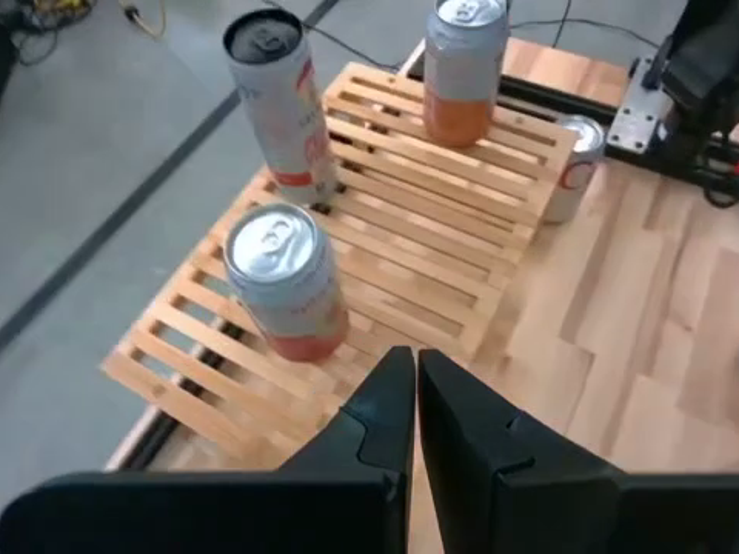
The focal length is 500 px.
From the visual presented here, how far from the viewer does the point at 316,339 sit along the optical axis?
1.104ft

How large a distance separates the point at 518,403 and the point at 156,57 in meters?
2.303

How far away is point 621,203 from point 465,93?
0.326 meters

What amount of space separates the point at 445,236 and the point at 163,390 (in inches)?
10.08

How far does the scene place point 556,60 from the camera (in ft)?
2.501

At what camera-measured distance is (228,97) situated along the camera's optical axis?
204.3 centimetres

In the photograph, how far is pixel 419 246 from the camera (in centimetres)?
42.4

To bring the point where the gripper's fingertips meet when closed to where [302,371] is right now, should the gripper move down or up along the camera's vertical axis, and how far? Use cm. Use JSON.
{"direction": "down", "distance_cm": 5.1}

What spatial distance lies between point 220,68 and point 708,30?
199.4cm

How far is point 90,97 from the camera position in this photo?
2.104 metres

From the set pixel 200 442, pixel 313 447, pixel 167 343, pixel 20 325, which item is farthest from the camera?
pixel 20 325

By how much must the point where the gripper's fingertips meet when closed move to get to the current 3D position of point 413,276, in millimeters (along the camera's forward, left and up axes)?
(299, -26, 21)

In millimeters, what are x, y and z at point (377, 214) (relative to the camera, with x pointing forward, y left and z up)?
(441, -7, 55)

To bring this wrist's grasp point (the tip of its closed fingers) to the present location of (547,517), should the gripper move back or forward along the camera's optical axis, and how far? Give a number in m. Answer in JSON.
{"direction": "back", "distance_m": 0.064}

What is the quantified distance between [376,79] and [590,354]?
373 mm

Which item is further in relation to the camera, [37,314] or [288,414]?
[37,314]

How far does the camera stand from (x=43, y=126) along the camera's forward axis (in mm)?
2035

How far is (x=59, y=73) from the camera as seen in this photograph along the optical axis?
2.199 metres

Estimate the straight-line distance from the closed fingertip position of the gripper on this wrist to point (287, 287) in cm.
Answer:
17.8

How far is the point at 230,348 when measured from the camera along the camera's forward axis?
0.386 m

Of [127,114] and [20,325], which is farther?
[127,114]

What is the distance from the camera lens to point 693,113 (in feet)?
1.854

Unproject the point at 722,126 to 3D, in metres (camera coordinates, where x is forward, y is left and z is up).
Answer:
(0.573, -0.409, 0.174)

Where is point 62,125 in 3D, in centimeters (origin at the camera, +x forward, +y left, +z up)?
(203.3, 126.0, 62.2)

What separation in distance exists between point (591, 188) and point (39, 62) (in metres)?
2.549

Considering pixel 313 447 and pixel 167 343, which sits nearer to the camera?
pixel 313 447

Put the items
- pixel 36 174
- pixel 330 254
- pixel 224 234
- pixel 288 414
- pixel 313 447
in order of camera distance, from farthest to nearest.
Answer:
pixel 36 174 → pixel 224 234 → pixel 288 414 → pixel 330 254 → pixel 313 447
